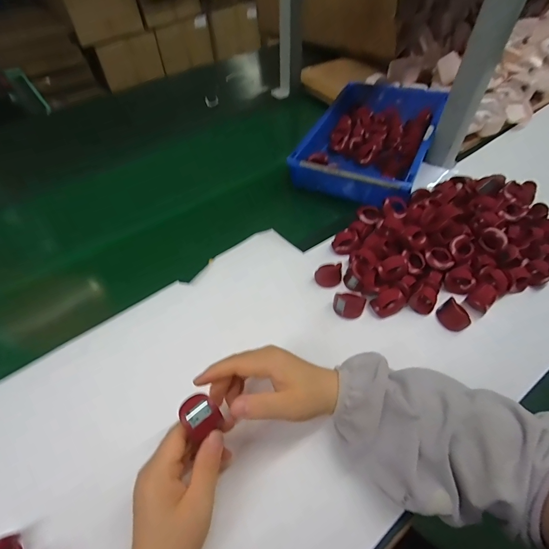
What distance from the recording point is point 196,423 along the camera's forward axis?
28.1 centimetres

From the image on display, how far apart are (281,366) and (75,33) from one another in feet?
8.131

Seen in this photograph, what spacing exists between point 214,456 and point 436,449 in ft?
0.624

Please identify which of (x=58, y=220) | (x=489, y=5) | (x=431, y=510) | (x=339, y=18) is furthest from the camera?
(x=58, y=220)

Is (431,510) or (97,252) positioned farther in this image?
(97,252)

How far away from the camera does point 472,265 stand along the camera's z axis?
44.8 cm

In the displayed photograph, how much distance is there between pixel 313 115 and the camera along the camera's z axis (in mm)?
862

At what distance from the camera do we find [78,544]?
1.024 feet

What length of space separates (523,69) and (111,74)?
2.311 m

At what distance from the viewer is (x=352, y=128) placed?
0.664m

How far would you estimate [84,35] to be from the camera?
195.2cm

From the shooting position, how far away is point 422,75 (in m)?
0.816

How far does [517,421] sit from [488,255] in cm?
23.4

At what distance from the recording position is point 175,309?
0.469 m

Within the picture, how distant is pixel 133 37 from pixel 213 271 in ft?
7.678

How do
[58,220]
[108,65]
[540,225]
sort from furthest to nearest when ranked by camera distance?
[108,65], [58,220], [540,225]

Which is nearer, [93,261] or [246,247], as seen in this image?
[246,247]

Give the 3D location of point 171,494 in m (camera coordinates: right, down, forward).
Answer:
(-0.080, 0.171, 0.258)

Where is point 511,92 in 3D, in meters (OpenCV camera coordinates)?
(0.512, -0.394, 0.718)

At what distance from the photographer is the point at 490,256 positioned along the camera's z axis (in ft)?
1.473

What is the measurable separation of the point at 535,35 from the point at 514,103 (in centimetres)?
41.3

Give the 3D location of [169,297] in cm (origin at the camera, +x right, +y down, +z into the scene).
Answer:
(-14.8, 3.2, 46.7)

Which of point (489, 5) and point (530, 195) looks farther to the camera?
point (530, 195)
